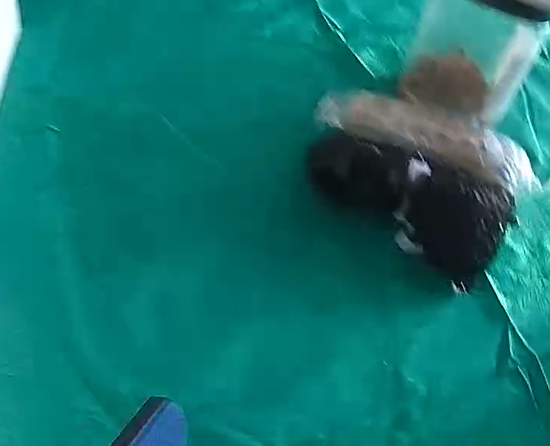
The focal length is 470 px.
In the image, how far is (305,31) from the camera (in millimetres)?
368

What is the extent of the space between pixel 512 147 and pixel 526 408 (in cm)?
15.8

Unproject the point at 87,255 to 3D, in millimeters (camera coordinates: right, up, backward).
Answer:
(-95, -14, -224)

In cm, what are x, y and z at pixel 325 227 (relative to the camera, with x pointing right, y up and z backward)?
(2.6, -0.2, -24.6)

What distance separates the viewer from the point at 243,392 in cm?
18.9

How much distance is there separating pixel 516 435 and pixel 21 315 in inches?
9.46

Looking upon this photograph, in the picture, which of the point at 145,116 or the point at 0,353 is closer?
the point at 0,353

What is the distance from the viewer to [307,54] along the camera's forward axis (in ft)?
1.133

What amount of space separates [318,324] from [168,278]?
7.4 cm

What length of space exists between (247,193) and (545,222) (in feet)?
0.606

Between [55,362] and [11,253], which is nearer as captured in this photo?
[55,362]

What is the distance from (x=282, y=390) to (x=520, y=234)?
17.0cm

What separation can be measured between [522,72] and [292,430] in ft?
0.789

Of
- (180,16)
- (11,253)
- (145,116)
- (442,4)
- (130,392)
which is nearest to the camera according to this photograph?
(130,392)

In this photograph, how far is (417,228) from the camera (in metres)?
0.224

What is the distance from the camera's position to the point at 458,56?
261mm

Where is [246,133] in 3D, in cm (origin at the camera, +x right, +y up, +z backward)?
(-1.8, 5.4, -28.4)

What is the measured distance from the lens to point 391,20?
1.312ft

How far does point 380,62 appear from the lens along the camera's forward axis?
1.147 feet

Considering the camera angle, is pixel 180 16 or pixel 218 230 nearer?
pixel 218 230

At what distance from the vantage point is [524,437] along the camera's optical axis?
179mm

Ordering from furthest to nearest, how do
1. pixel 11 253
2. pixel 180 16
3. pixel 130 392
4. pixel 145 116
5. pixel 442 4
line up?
pixel 180 16
pixel 145 116
pixel 442 4
pixel 11 253
pixel 130 392

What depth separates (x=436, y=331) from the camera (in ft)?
0.694
